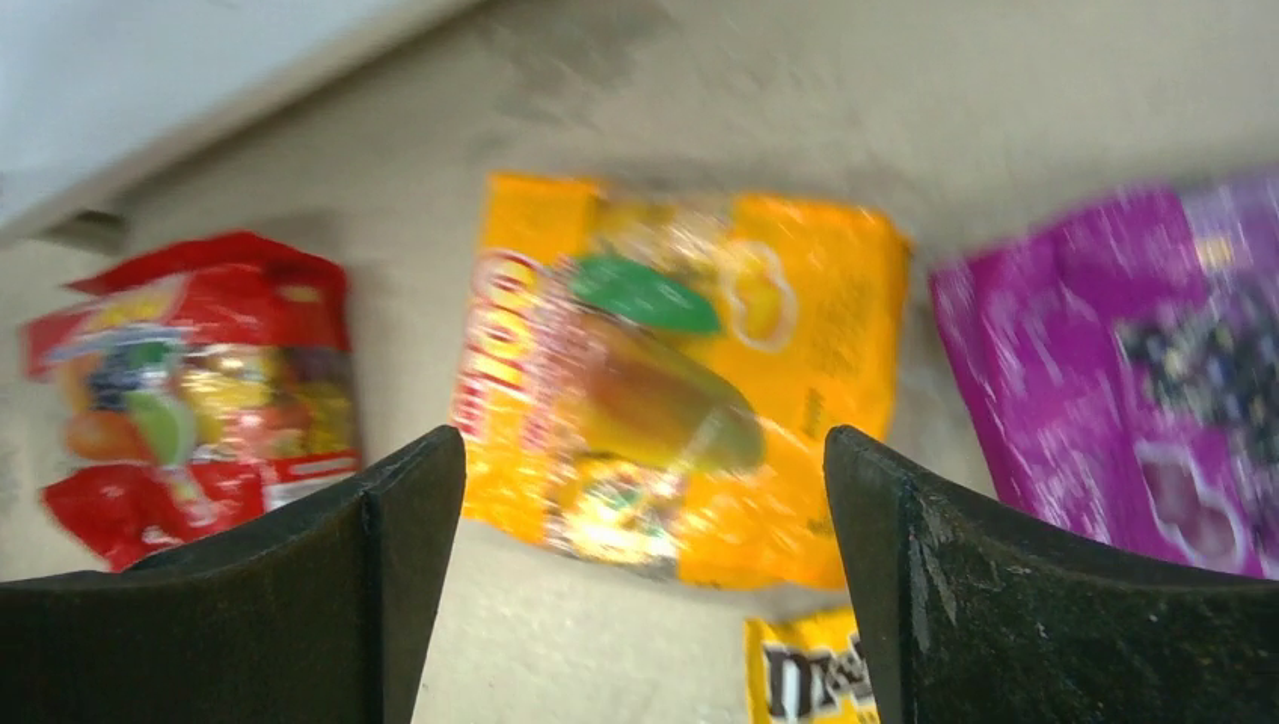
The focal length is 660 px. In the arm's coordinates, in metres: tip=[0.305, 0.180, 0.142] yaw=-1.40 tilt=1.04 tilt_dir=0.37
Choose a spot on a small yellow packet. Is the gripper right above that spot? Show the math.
Small yellow packet: at (806, 664)
Spot straight below the gripper: (717, 443)
Gap right in the image: about 0.023 m
Gap up in the image: about -0.083 m
Image right, in the arm's axes = (cos(yaw), sin(yaw)) = (cos(-1.40), sin(-1.40)) = (0.170, -0.985)
Image up, in the arm's axes = (-sin(yaw), cos(yaw)) = (0.985, 0.170)
Move = gap right * image right + gap up * image up = 0.023 * (0.170, -0.985) + (-0.083) * (0.985, 0.170) = (-0.078, -0.037) m
Target = tip + move = (0.305, 0.180) + (-0.078, -0.037) = (0.227, 0.143) m
Length of the move = sqrt((-0.078)^2 + (-0.037)^2) = 0.086 m
Lined up (within 0.02 m)? 0.086 >= 0.02, so no
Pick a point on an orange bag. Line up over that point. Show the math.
Orange bag: at (680, 325)
Spot straight below the gripper: (717, 443)
Gap right in the image: about -0.009 m
Gap up in the image: about 0.039 m
Image right, in the arm's axes = (cos(yaw), sin(yaw)) = (cos(-1.40), sin(-1.40)) = (0.170, -0.985)
Image up, in the arm's axes = (-sin(yaw), cos(yaw)) = (0.985, 0.170)
Move = gap right * image right + gap up * image up = -0.009 * (0.170, -0.985) + 0.039 * (0.985, 0.170) = (0.037, 0.015) m
Target = tip + move = (0.305, 0.180) + (0.037, 0.015) = (0.342, 0.195) m
Length of the move = sqrt(0.037^2 + 0.015^2) = 0.040 m
Lined up already (within 0.02 m)? 0.040 >= 0.02, so no
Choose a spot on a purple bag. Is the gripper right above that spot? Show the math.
Purple bag: at (1107, 320)
Spot straight below the gripper: (717, 443)
Gap right in the image: about 0.120 m
Gap up in the image: about 0.036 m
Image right, in the arm's axes = (cos(yaw), sin(yaw)) = (cos(-1.40), sin(-1.40)) = (0.170, -0.985)
Image up, in the arm's axes = (-sin(yaw), cos(yaw)) = (0.985, 0.170)
Move = gap right * image right + gap up * image up = 0.120 * (0.170, -0.985) + 0.036 * (0.985, 0.170) = (0.056, -0.112) m
Target = tip + move = (0.305, 0.180) + (0.056, -0.112) = (0.361, 0.068) m
Length of the move = sqrt(0.056^2 + (-0.112)^2) = 0.125 m
Lined up (within 0.02 m)? 0.125 >= 0.02, so no
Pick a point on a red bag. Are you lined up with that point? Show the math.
Red bag: at (198, 362)
Spot straight below the gripper: (717, 443)
Gap right in the image: about -0.214 m
Gap up in the image: about 0.033 m
Image right, in the arm's axes = (cos(yaw), sin(yaw)) = (cos(-1.40), sin(-1.40)) = (0.170, -0.985)
Image up, in the arm's axes = (-sin(yaw), cos(yaw)) = (0.985, 0.170)
Move = gap right * image right + gap up * image up = -0.214 * (0.170, -0.985) + 0.033 * (0.985, 0.170) = (-0.004, 0.216) m
Target = tip + move = (0.305, 0.180) + (-0.004, 0.216) = (0.301, 0.396) m
Length of the move = sqrt((-0.004)^2 + 0.216^2) = 0.216 m
Lined up (within 0.02 m)? 0.216 >= 0.02, so no
